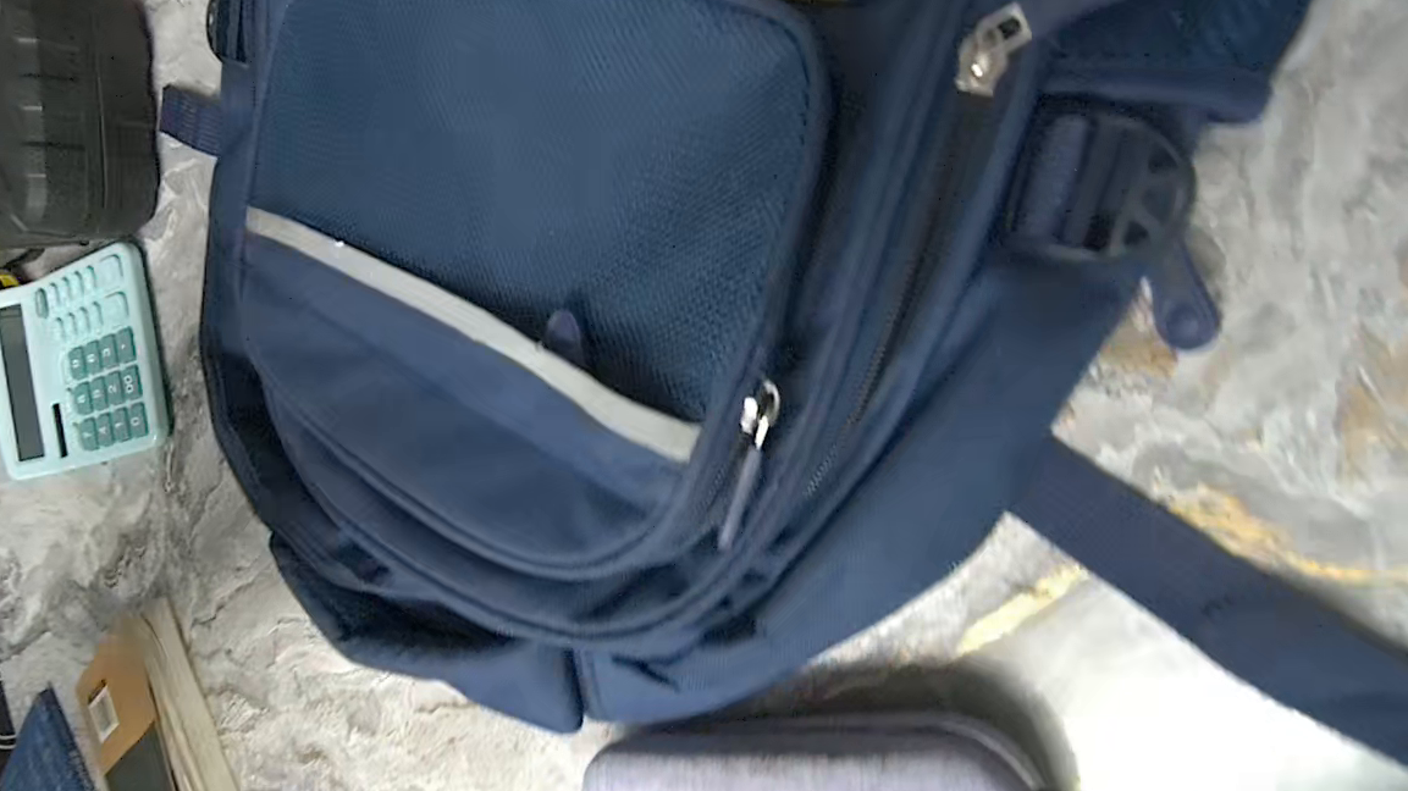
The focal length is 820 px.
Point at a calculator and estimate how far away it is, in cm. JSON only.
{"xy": [67, 330], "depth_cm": 52.1}
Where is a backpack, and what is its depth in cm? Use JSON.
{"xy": [750, 0], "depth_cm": 19.3}
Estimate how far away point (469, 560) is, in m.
0.24
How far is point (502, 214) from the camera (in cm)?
24.0
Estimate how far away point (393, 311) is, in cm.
26.4
